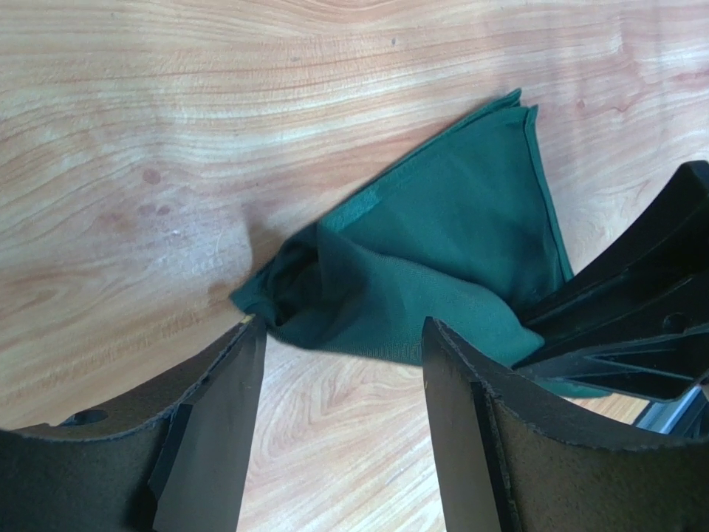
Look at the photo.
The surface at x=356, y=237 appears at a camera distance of 8.0 inches.
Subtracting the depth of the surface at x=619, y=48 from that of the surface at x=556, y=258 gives -1.9 inches.
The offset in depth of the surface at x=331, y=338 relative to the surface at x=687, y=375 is -1.3 inches.
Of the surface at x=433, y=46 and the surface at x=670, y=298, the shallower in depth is the surface at x=670, y=298.
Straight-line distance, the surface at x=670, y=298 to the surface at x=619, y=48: 9.0 inches.
